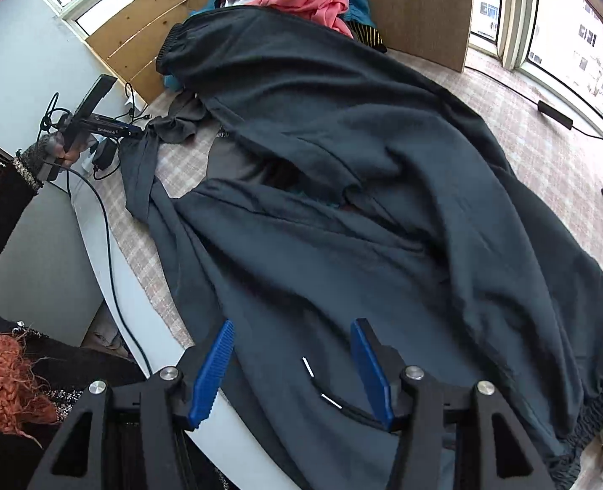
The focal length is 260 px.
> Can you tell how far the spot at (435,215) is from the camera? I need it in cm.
The distance between the lens and the spot at (435,215) is 20.1 cm.
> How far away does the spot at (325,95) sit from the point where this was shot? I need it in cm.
From where the picture was taken, the spot at (325,95) is about 27.2 cm away.
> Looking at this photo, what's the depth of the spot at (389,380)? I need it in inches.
The spot at (389,380) is at a depth of 2.8 in.
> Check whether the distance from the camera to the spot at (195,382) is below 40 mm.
no
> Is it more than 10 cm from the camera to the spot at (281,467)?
yes
